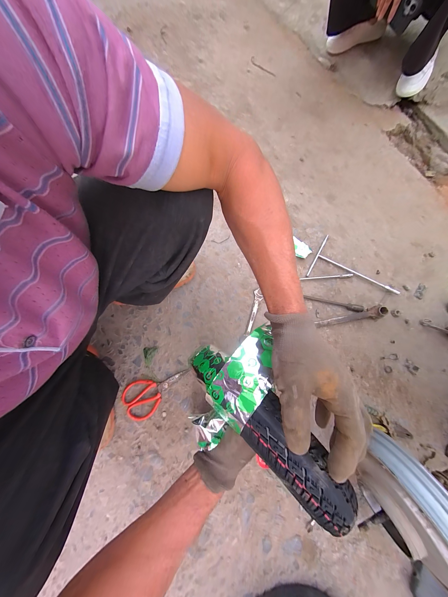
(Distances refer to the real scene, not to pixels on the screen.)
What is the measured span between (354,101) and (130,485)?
1.594 metres

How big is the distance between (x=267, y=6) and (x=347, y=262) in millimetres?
1424

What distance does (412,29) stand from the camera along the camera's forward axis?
0.770 m

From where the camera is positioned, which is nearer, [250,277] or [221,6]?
[250,277]

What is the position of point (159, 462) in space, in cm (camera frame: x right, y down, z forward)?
(-17.4, 44.2, 53.5)

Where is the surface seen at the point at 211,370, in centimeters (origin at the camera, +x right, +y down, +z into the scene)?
(-2.0, 11.3, 31.2)

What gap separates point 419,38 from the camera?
2.337ft

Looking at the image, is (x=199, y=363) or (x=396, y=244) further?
(x=396, y=244)

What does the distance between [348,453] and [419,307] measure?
2.325 ft

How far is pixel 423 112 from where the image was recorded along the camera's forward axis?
855mm

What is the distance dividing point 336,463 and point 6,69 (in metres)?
0.374

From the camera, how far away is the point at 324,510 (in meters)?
0.227

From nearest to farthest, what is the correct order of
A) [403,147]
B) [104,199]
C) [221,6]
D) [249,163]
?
[249,163] → [104,199] → [403,147] → [221,6]

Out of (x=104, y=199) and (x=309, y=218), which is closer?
(x=104, y=199)

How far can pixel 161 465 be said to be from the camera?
0.534m

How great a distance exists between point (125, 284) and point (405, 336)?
31.99 inches

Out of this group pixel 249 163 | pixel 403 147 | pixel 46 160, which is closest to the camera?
pixel 46 160

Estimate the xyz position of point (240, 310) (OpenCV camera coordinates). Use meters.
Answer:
(0.055, 0.037, 0.639)

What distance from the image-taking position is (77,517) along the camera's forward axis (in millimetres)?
502

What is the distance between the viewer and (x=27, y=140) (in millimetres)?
128

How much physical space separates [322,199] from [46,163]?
2.809 ft

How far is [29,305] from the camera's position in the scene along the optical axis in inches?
7.71

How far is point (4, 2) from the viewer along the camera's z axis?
0.103 metres
